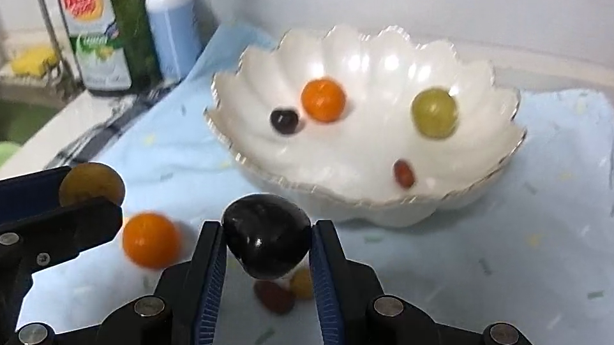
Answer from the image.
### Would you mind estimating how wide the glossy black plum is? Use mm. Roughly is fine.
24 mm.

